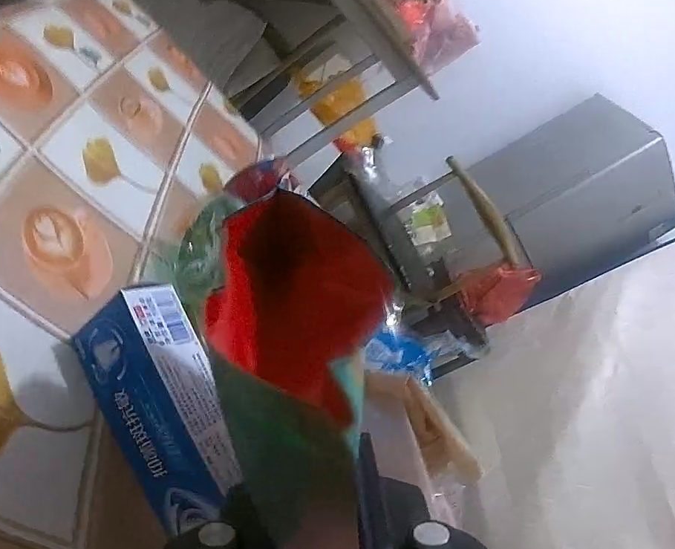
Out of the blue box at column 160, row 392 and the mattress at column 658, row 377, which is closer in?
Answer: The blue box.
Which is nearer to us in this shot, point column 191, row 259 or point column 552, row 137?
Answer: Point column 191, row 259.
Which object, point column 302, row 90 or point column 74, row 25, has more distance to the camera?
Answer: Point column 302, row 90.
Between point column 172, row 143 and point column 33, row 541, which is further from where the shot was taken?
Answer: Point column 172, row 143.
Does point column 601, row 136 sit beyond the 50 in mark from the camera? Yes or no?
Answer: Yes.
Estimate how far the mattress at column 658, row 377 lies from the blue box at column 160, row 392 in the physical scene.
Answer: 74.0 in.
